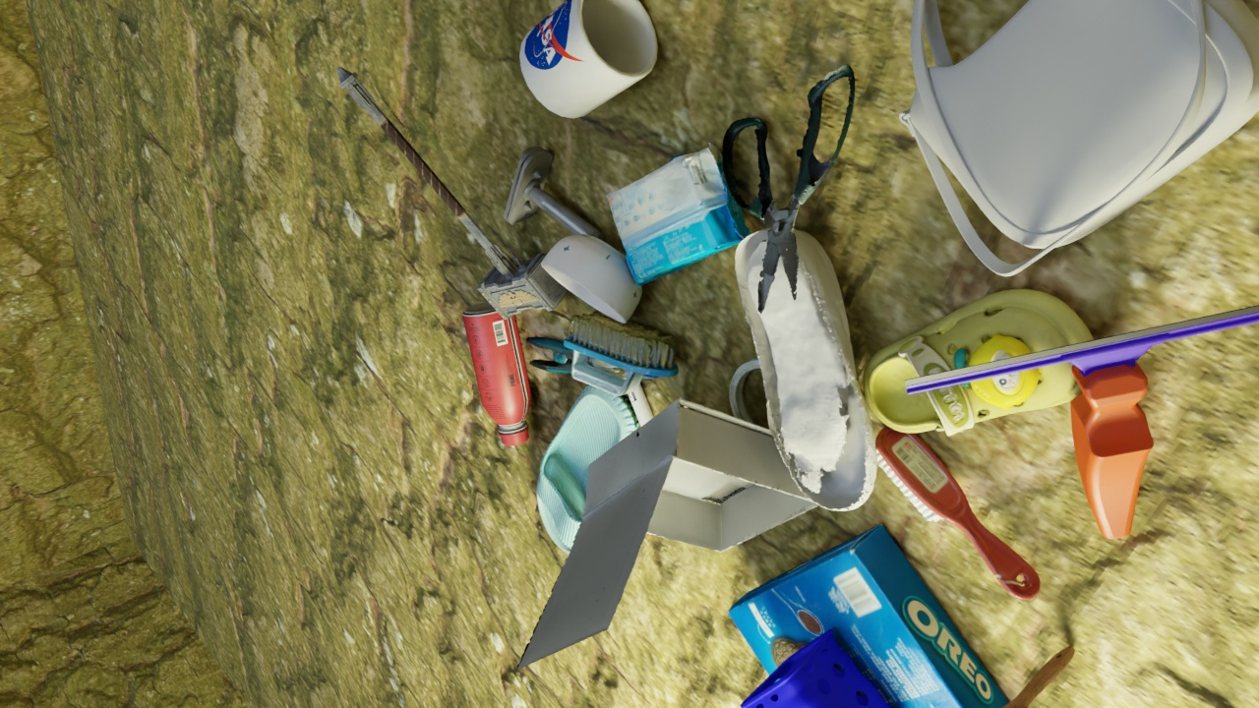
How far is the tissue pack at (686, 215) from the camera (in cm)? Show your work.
Opposite edges: (625, 258), (742, 209)
Physical size across the line of sight ~ 11.6 cm
Size in pixels = sqrt((742 - 625)**2 + (258 - 209)**2) = 127 px
Focal length ~ 900 px
Distance = focal length * physical size / size in pixels = 900 * 11.6 / 127 = 82.2 cm
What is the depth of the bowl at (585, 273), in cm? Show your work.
Opposite edges: (554, 244), (639, 302)
Physical size across the line of sight ~ 10.3 cm
Size in pixels = sqrt((639 - 554)**2 + (302 - 244)**2) = 103 px
Distance = focal length * physical size / size in pixels = 900 * 10.3 / 103 = 90.0 cm
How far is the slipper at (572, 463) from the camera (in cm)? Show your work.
Opposite edges: (624, 397), (549, 537)
Physical size across the line of sight ~ 18.7 cm
Size in pixels = sqrt((624 - 549)**2 + (537 - 397)**2) = 159 px
Distance = focal length * physical size / size in pixels = 900 * 18.7 / 159 = 105.8 cm
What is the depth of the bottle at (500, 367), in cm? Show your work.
Opposite edges: (486, 304), (517, 445)
Physical size across the line of sight ~ 17.7 cm
Size in pixels = sqrt((517 - 486)**2 + (445 - 304)**2) = 144 px
Distance = focal length * physical size / size in pixels = 900 * 17.7 / 144 = 110.6 cm
